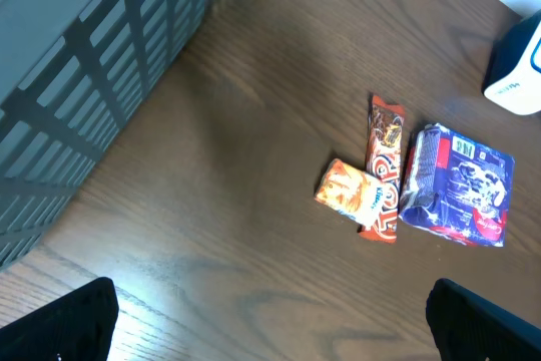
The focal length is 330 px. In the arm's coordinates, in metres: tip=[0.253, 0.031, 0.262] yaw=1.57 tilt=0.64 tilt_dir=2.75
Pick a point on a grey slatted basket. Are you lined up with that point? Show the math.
Grey slatted basket: pixel (22, 159)
Spot straight below the gripper: (200, 243)
Offset right in the picture ≈ -0.107 m
Offset up in the picture ≈ 0.054 m
Picture right, in the arm's axes = (cos(yaw), sin(yaw)) = (cos(1.57), sin(1.57)) = (0.001, 1.000)
Picture up, in the arm's axes = (-sin(yaw), cos(yaw)) = (-1.000, 0.001)
Move = offset right · picture right + offset up · picture up = -0.107 · (0.001, 1.000) + 0.054 · (-1.000, 0.001) = (-0.054, -0.107) m
Goal = tip + move = (0.253, 0.031) + (-0.054, -0.107) = (0.199, -0.076) m
Length of the move = √((-0.054)² + (-0.107)²) = 0.120 m
Lined up (within 0.02 m)? 0.120 ≥ 0.02, so no
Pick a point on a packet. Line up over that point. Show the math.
Packet: pixel (385, 113)
Spot straight below the gripper: (200, 243)
Offset right in the picture ≈ 0.220 m
Offset up in the picture ≈ 0.161 m
Picture right, in the arm's axes = (cos(yaw), sin(yaw)) = (cos(1.57), sin(1.57)) = (0.001, 1.000)
Picture up, in the arm's axes = (-sin(yaw), cos(yaw)) = (-1.000, 0.001)
Move = offset right · picture right + offset up · picture up = 0.220 · (0.001, 1.000) + 0.161 · (-1.000, 0.001) = (-0.161, 0.220) m
Goal = tip + move = (0.253, 0.031) + (-0.161, 0.220) = (0.092, 0.251) m
Length of the move = √((-0.161)² + 0.220²) = 0.273 m
Lined up before moving (within 0.02 m)? 0.273 ≥ 0.02, so no
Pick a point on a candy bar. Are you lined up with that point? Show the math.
Candy bar: pixel (456, 191)
Spot straight below the gripper: (200, 243)
Offset right in the picture ≈ 0.284 m
Offset up in the picture ≈ 0.063 m
Picture right, in the arm's axes = (cos(yaw), sin(yaw)) = (cos(1.57), sin(1.57)) = (0.001, 1.000)
Picture up, in the arm's axes = (-sin(yaw), cos(yaw)) = (-1.000, 0.001)
Move = offset right · picture right + offset up · picture up = 0.284 · (0.001, 1.000) + 0.063 · (-1.000, 0.001) = (-0.063, 0.284) m
Goal = tip + move = (0.253, 0.031) + (-0.063, 0.284) = (0.190, 0.315) m
Length of the move = √((-0.063)² + 0.284²) = 0.291 m
Lined up (within 0.02 m)? 0.291 ≥ 0.02, so no
